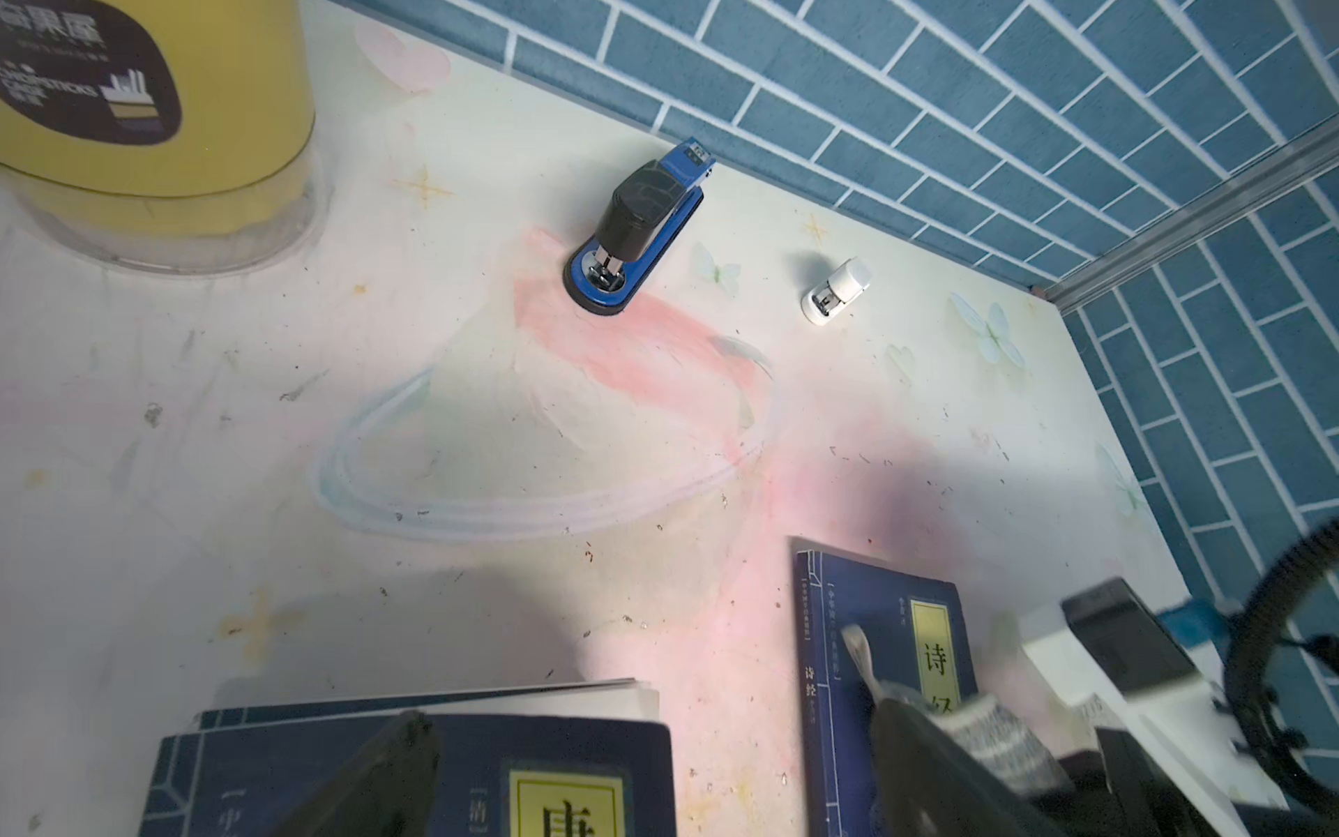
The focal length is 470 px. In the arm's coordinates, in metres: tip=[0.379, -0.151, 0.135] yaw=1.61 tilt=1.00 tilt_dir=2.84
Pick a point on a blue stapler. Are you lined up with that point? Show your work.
Blue stapler: pixel (653, 204)
Spot straight below the gripper: (523, 701)
Error right in the image ≈ 0.028 m
Error up in the image ≈ 0.216 m
Image right, in the arm's axes = (cos(yaw), sin(yaw)) = (cos(1.61), sin(1.61)) = (-0.039, 0.999)
Image up, in the arm's axes = (-sin(yaw), cos(yaw)) = (-0.999, -0.039)
Move = error right * image right + error up * image up = 0.028 * (-0.039, 0.999) + 0.216 * (-0.999, -0.039) = (-0.217, 0.020) m
Target = tip + move = (0.379, -0.151) + (-0.217, 0.020) = (0.162, -0.131) m
Length of the move = sqrt((-0.217)^2 + 0.020^2) = 0.218 m
Lined up (within 0.02 m)? 0.218 >= 0.02, so no
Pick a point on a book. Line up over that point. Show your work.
Book: pixel (904, 608)
Spot straight below the gripper: (523, 701)
Error right in the image ≈ 0.216 m
Error up in the image ≈ 0.043 m
Image right, in the arm's axes = (cos(yaw), sin(yaw)) = (cos(1.61), sin(1.61)) = (-0.039, 0.999)
Image up, in the arm's axes = (-sin(yaw), cos(yaw)) = (-0.999, -0.039)
Move = error right * image right + error up * image up = 0.216 * (-0.039, 0.999) + 0.043 * (-0.999, -0.039) = (-0.051, 0.214) m
Target = tip + move = (0.379, -0.151) + (-0.051, 0.214) = (0.328, 0.063) m
Length of the move = sqrt((-0.051)^2 + 0.214^2) = 0.220 m
Lined up to begin with (within 0.02 m)? 0.220 >= 0.02, so no
